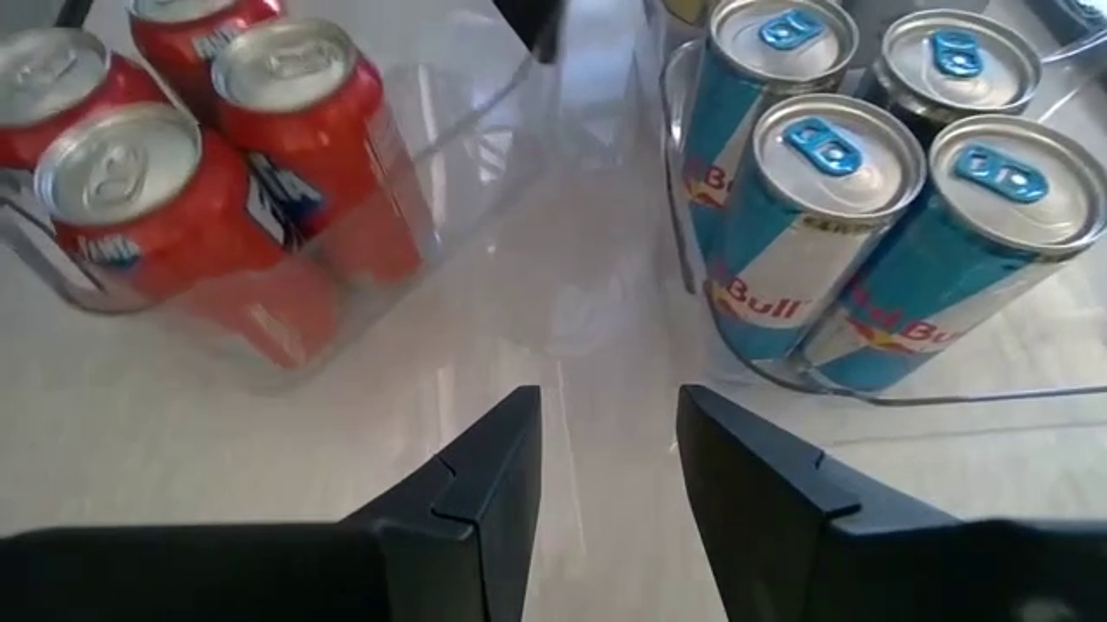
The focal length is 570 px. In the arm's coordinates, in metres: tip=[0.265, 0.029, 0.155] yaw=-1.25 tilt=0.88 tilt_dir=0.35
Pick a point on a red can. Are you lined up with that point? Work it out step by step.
Red can: at (156, 199)
Spot straight below the gripper: (599, 537)
Gap right in the image ≈ -0.143 m
Gap up in the image ≈ 0.083 m
Image right, in the arm's axes = (cos(yaw), sin(yaw)) = (cos(-1.25), sin(-1.25)) = (0.315, -0.949)
Image up, in the arm's axes = (-sin(yaw), cos(yaw)) = (0.949, 0.315)
Move = gap right · image right + gap up · image up = -0.143 · (0.315, -0.949) + 0.083 · (0.949, 0.315) = (0.034, 0.162) m
Target = tip + move = (0.265, 0.029) + (0.034, 0.162) = (0.299, 0.191) m
Distance to move = √(0.034² + 0.162²) = 0.166 m
Lined up (within 0.02 m)? 0.166 ≥ 0.02, so no
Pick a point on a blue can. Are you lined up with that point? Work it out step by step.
Blue can: at (832, 175)
Spot straight below the gripper: (599, 537)
Gap right in the image ≈ 0.070 m
Gap up in the image ≈ 0.084 m
Image right, in the arm's axes = (cos(yaw), sin(yaw)) = (cos(-1.25), sin(-1.25)) = (0.315, -0.949)
Image up, in the arm's axes = (-sin(yaw), cos(yaw)) = (0.949, 0.315)
Move = gap right · image right + gap up · image up = 0.070 · (0.315, -0.949) + 0.084 · (0.949, 0.315) = (0.102, -0.040) m
Target = tip + move = (0.265, 0.029) + (0.102, -0.040) = (0.367, -0.011) m
Distance to move = √(0.102² + (-0.040)²) = 0.110 m
Lined up (within 0.02 m)? 0.110 ≥ 0.02, so no
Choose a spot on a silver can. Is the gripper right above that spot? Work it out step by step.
Silver can: at (955, 69)
Spot straight below the gripper: (599, 537)
Gap right in the image ≈ 0.122 m
Gap up in the image ≈ 0.130 m
Image right, in the arm's axes = (cos(yaw), sin(yaw)) = (cos(-1.25), sin(-1.25)) = (0.315, -0.949)
Image up, in the arm's axes = (-sin(yaw), cos(yaw)) = (0.949, 0.315)
Move = gap right · image right + gap up · image up = 0.122 · (0.315, -0.949) + 0.130 · (0.949, 0.315) = (0.162, -0.075) m
Target = tip + move = (0.265, 0.029) + (0.162, -0.075) = (0.427, -0.046) m
Distance to move = √(0.162² + (-0.075)²) = 0.179 m
Lined up (within 0.02 m)? 0.179 ≥ 0.02, so no
